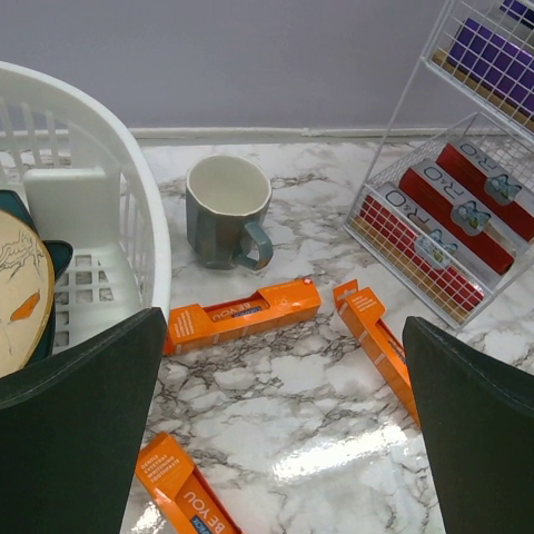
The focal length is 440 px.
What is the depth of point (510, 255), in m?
0.547
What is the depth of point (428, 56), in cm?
38.9
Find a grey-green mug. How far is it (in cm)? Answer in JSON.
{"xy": [227, 188], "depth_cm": 44.6}
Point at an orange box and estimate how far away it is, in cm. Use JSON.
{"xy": [168, 473], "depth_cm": 34.2}
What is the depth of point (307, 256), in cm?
54.0
